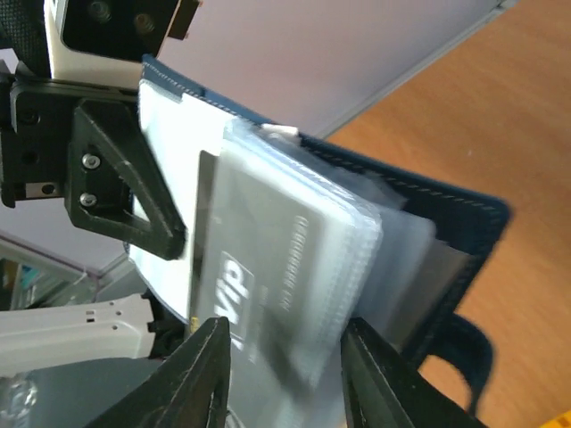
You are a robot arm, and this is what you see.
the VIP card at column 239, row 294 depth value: 10.8 cm
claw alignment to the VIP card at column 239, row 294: Left: 1.4 cm, then up: 0.2 cm
